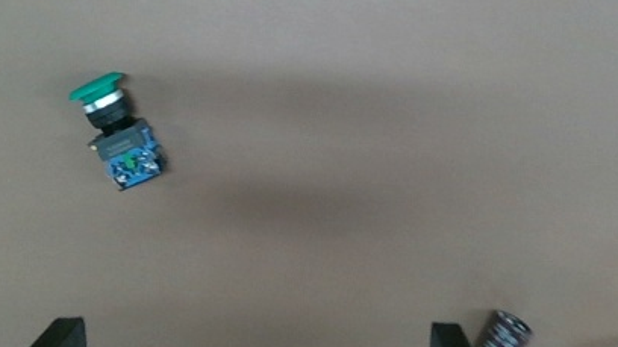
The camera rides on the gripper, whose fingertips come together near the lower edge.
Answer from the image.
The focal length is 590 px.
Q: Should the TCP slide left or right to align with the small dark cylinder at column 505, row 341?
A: right
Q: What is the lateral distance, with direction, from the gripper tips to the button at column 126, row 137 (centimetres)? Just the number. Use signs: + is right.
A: -10.8
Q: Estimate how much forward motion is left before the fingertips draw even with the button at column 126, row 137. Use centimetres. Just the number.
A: 24.4
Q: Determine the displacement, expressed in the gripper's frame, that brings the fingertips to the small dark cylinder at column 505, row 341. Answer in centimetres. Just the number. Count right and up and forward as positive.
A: 17.1, -14.2, 27.3
